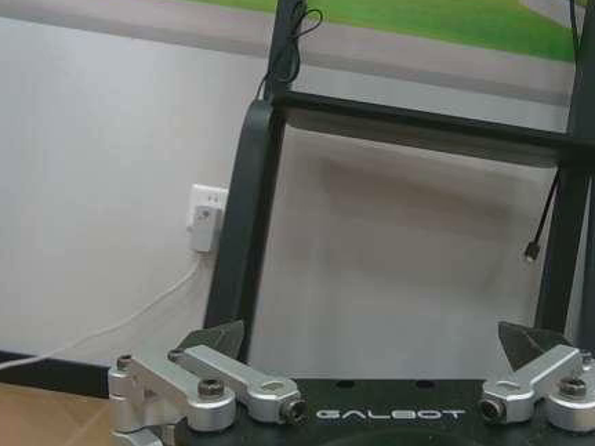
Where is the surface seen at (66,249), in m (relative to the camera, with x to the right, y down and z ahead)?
(-0.437, 0.049, 1.071)

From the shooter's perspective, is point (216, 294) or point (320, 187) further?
point (320, 187)

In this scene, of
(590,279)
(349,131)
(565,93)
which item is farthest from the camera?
(565,93)

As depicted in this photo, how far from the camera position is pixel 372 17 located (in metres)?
0.998

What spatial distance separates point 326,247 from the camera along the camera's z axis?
1037mm

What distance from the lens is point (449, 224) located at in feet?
3.331

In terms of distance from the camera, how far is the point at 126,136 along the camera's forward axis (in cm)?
104.8

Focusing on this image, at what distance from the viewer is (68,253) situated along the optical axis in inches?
42.16

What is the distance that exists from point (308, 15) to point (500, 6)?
0.364 m

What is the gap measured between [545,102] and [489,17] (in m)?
0.195

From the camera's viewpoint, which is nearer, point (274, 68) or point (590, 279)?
point (590, 279)

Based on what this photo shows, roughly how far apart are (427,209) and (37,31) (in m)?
0.808

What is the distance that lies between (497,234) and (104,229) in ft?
2.466

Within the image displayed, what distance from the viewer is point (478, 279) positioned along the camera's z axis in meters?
1.018

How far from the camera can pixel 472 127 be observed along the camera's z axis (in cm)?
70.3

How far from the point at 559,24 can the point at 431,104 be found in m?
0.290

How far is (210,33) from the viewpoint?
1.023 meters

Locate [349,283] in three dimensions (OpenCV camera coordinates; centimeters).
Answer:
(10.2, 11.6, 103.8)

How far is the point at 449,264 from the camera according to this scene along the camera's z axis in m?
1.020

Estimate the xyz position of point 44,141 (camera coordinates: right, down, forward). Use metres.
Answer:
(-0.476, -0.156, 1.060)

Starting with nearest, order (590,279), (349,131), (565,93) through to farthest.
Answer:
(590,279) → (349,131) → (565,93)

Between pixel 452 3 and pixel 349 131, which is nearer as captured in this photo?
pixel 349 131

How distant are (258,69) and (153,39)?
0.205 meters
